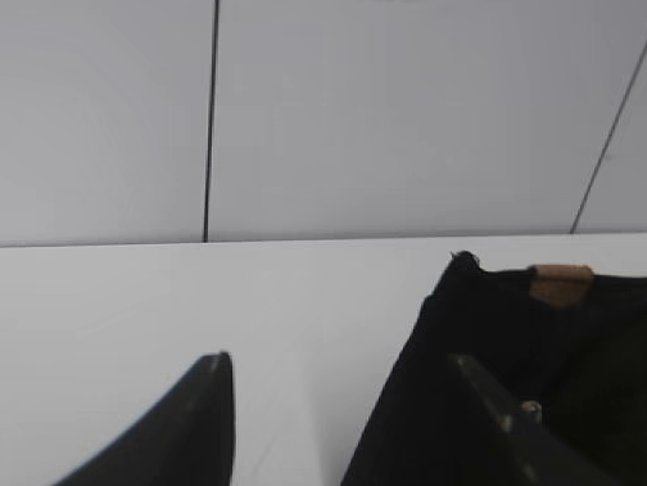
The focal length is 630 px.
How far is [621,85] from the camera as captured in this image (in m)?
0.571

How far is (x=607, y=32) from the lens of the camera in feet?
1.779

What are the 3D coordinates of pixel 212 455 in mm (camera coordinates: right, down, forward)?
(-18, 34, 101)

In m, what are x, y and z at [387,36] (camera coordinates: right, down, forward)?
(0.051, -0.166, 0.505)

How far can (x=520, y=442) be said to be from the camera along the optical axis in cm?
8.7

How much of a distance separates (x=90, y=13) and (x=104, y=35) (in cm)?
1.6

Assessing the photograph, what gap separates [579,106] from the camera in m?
0.573

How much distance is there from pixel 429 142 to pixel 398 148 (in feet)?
0.094

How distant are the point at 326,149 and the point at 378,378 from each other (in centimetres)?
21.2

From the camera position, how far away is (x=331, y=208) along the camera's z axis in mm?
572

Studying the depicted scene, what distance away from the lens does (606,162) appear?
609 mm

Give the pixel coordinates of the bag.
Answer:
[555, 379]

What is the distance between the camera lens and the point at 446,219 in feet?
1.983

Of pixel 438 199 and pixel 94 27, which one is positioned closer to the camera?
pixel 94 27

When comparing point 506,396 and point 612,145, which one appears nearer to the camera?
point 506,396

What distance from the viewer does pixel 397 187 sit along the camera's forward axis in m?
0.575

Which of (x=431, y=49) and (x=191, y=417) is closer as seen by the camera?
(x=191, y=417)

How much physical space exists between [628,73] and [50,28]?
478 mm
